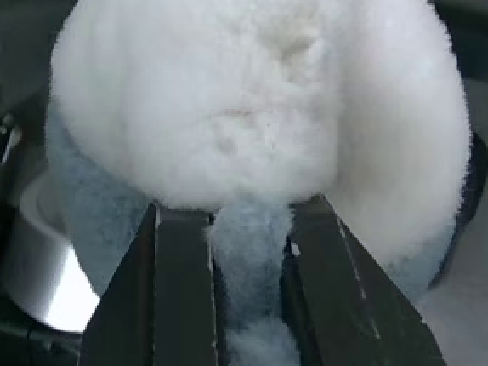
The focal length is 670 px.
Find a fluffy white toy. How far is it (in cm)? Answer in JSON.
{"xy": [255, 51], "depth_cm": 8.7}
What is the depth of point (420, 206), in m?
0.101
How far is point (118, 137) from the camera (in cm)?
9.5
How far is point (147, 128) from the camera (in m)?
0.089
